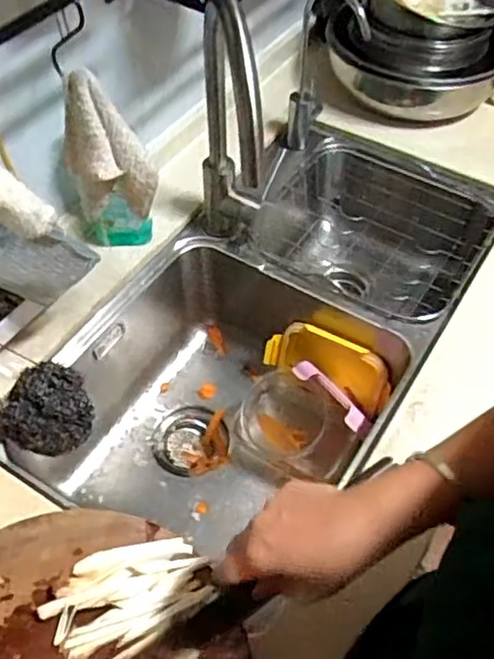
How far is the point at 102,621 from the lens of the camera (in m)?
0.529

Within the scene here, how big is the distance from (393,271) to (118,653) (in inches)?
28.23

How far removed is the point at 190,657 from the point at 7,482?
27.8cm

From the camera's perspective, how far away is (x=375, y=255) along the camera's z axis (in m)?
1.032

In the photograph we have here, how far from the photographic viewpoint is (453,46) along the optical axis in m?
0.944

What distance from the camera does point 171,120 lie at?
3.029 feet

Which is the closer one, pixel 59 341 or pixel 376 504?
pixel 376 504

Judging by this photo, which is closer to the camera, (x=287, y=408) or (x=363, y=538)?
(x=363, y=538)

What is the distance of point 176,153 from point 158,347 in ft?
0.944

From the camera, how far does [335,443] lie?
0.848 meters

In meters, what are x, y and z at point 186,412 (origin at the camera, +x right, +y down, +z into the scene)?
(-0.090, 0.126, 0.941)

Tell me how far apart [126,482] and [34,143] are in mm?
456

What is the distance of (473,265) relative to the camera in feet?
2.790

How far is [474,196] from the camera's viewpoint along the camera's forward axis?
94.8cm

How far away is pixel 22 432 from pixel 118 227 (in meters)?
0.298

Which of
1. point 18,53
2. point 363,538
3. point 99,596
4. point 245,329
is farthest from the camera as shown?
point 245,329

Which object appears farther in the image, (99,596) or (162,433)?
(162,433)

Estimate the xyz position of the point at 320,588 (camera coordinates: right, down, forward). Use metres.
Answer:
(0.052, 0.184, 0.439)

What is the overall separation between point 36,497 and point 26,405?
10.5 centimetres

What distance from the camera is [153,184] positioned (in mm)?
634

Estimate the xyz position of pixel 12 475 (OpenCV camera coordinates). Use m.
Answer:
(-0.250, 0.156, 0.669)

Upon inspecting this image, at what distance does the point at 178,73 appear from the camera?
879 mm

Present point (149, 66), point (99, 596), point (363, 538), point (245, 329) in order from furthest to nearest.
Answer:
1. point (245, 329)
2. point (149, 66)
3. point (99, 596)
4. point (363, 538)
